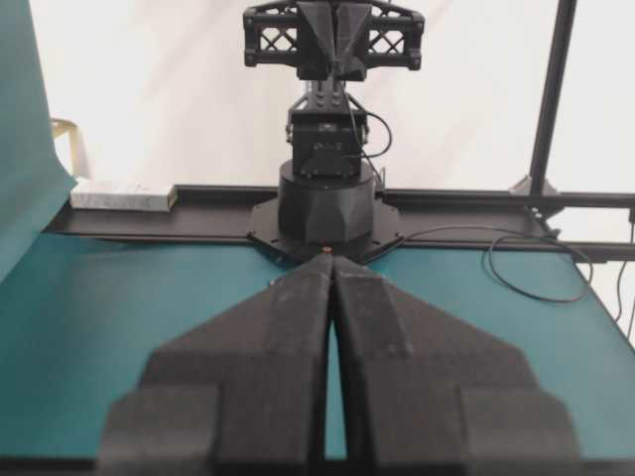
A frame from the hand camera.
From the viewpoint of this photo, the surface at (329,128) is 69.6 centimeters away.
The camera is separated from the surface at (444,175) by 113.7 centimeters.
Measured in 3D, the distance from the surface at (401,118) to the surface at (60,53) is 58.7 centimeters.
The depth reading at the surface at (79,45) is 104.4 centimeters.
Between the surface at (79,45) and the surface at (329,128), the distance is 56.7 centimeters.
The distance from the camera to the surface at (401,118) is 109.4 centimeters.
